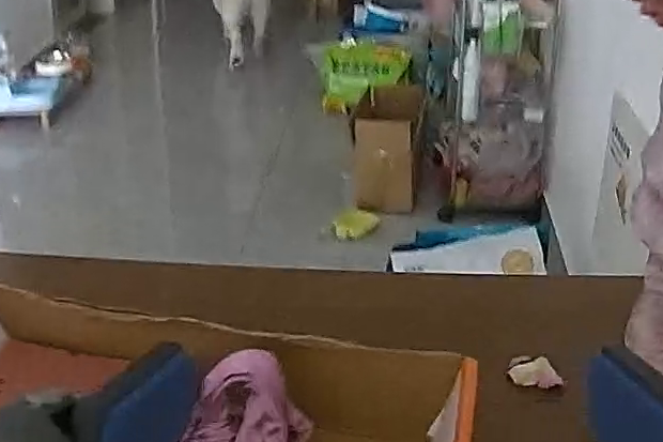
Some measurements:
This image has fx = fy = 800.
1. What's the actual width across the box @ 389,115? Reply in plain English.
The width of the box @ 389,115 is 0.18 metres.
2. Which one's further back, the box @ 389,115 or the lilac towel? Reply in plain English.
Ranking the box @ 389,115 and the lilac towel by depth, the farther comes out as the box.
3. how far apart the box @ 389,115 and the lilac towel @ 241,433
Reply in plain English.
As the crow flies, the box @ 389,115 to the lilac towel @ 241,433 is 1.85 metres.
